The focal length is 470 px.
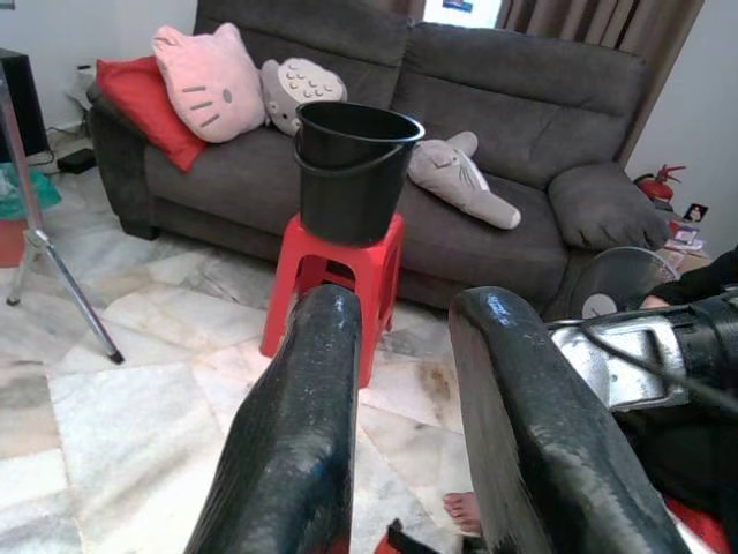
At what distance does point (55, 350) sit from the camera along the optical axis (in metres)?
1.193

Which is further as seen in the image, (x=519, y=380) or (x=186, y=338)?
(x=186, y=338)

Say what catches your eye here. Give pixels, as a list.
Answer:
- stool (334, 278)
- sofa (518, 115)

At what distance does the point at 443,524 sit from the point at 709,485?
53.8 centimetres

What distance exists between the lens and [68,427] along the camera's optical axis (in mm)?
1031

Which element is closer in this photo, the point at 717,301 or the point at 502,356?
the point at 502,356

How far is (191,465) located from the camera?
1015 mm

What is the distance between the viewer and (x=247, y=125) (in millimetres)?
1517

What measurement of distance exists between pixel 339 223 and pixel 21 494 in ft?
2.770

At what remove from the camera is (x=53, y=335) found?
123.5 centimetres

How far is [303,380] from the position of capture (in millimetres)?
64

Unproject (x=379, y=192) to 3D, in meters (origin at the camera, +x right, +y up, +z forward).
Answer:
(0.021, 0.184, 1.010)

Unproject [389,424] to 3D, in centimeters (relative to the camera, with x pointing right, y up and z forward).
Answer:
(4.9, -38.8, 121.9)

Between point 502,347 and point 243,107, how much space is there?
1.570m

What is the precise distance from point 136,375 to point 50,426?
20.9cm

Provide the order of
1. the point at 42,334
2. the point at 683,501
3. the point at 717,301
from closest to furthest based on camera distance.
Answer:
1. the point at 717,301
2. the point at 683,501
3. the point at 42,334

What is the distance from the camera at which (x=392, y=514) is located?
3.350 ft

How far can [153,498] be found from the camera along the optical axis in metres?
0.945
